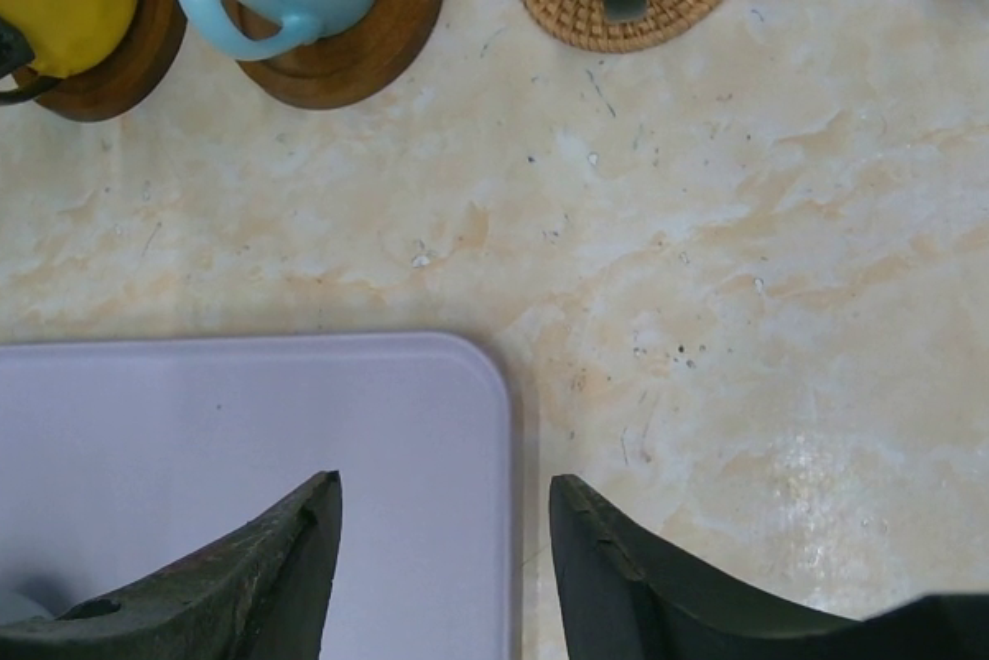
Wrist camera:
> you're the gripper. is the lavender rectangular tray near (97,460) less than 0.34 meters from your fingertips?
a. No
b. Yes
b.
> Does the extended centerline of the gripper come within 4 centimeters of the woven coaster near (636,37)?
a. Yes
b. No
b.
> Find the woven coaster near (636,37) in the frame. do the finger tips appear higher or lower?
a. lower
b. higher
a.
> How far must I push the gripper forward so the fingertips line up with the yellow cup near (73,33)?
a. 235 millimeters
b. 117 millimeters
a.
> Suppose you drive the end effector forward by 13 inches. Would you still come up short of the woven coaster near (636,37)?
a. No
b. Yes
a.
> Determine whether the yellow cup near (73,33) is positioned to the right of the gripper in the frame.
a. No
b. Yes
a.
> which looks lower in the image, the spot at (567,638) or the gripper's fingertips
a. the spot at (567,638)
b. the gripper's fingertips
a.
